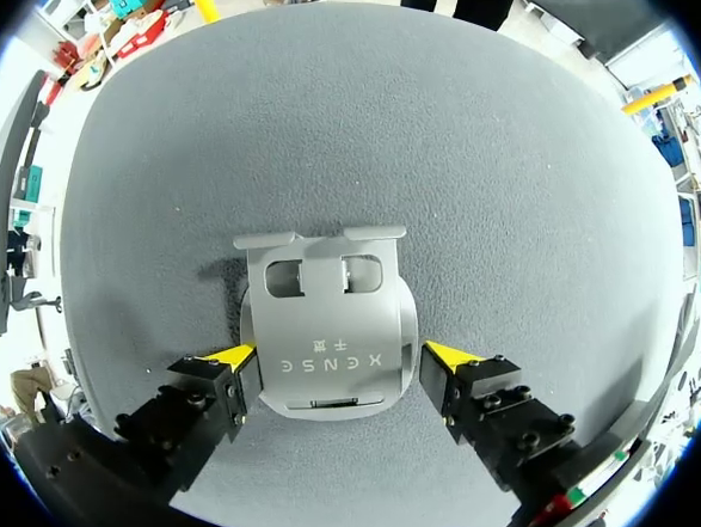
If I'm looking through this camera, how far away is the covering seen at (355, 130)? Use meters. Answer in JSON.
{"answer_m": 0.112}
If I'm looking through this camera, how far away is point (429, 446)? Use meters. Answer in JSON.
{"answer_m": 0.118}
If I'm looking through this camera, how far away is point (299, 56)? Use meters. Answer in JSON.
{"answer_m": 0.108}
If I'm looking through this camera, how far away is point (397, 187)? Use meters. Answer in JSON.
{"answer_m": 0.114}
If I'm looking through this camera, how far away is point (170, 95)? Use meters. Answer in JSON.
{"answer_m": 0.102}
If I'm looking through this camera, how far away is point (437, 98)? Use meters. Answer in JSON.
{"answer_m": 0.115}
